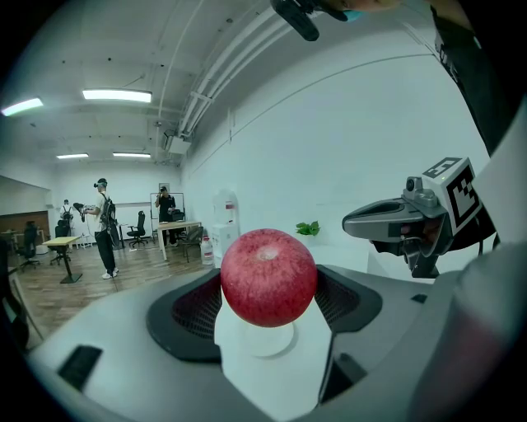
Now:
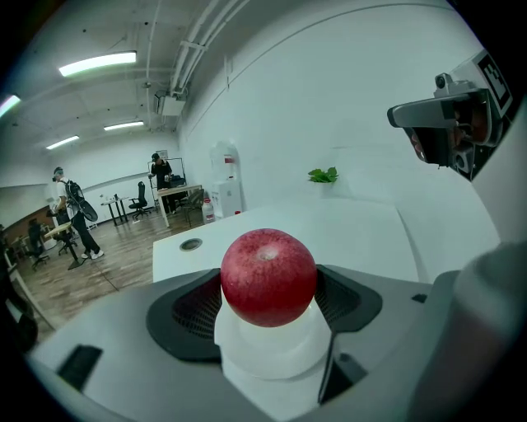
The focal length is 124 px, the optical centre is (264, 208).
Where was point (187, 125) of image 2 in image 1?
[191, 164]
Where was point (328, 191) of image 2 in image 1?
[312, 241]
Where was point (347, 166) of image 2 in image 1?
[330, 220]
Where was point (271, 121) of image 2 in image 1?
[266, 178]
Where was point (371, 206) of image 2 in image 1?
[347, 253]
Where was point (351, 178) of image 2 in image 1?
[331, 229]
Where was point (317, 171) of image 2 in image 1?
[303, 224]
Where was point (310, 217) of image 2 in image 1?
hidden
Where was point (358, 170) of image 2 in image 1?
[336, 222]
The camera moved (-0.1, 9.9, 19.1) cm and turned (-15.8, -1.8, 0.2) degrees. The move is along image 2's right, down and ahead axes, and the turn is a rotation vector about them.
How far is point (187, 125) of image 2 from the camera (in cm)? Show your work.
Match in image 1: (191, 164)
Lens distortion: too large to triangulate
Depth ≈ 272.2 cm
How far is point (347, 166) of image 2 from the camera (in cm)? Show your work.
Match in image 1: (330, 220)
Lens distortion: too large to triangulate
Depth ≈ 64.6 cm
